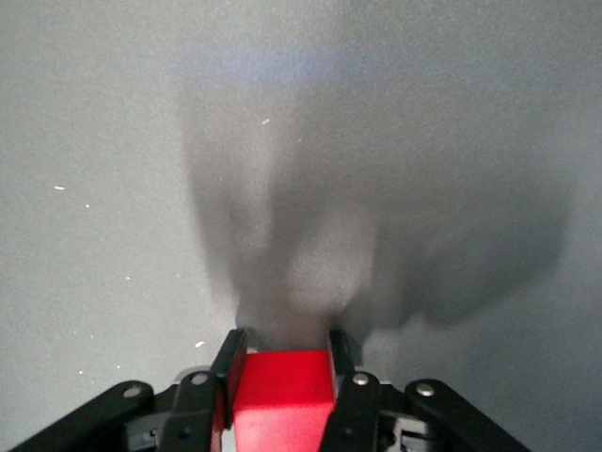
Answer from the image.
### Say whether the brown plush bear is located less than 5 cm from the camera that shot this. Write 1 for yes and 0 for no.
No brown plush bear visible.

